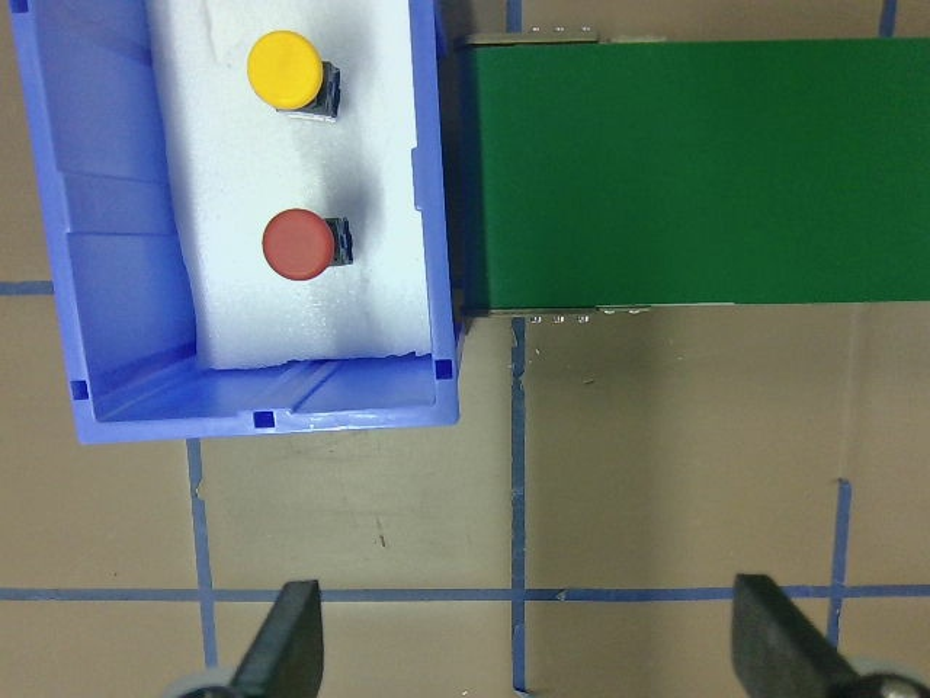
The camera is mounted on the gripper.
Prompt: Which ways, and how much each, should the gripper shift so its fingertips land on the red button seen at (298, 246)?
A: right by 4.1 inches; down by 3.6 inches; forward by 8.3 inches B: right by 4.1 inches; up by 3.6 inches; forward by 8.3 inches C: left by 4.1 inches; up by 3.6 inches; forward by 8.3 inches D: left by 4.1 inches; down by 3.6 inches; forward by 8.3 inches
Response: C

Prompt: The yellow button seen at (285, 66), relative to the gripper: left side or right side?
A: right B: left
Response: B

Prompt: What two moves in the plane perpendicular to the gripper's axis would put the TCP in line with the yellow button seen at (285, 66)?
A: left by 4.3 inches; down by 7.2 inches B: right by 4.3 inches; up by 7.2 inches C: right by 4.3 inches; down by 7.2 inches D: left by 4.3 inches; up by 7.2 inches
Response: D

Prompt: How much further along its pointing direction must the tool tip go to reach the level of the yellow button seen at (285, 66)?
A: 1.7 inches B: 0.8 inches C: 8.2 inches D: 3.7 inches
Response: C

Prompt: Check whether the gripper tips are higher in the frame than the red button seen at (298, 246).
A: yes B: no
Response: B

